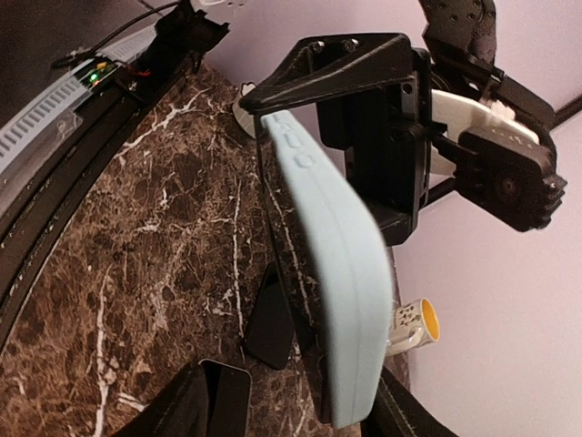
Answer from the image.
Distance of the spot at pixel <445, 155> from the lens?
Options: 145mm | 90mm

145mm

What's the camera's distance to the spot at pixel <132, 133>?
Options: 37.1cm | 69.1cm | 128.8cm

37.1cm

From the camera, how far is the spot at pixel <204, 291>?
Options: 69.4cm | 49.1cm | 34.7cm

34.7cm

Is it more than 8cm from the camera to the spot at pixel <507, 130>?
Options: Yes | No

Yes

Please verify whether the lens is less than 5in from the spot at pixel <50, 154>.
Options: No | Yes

No

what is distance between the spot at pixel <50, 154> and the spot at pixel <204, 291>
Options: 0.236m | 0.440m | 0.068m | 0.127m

0.236m

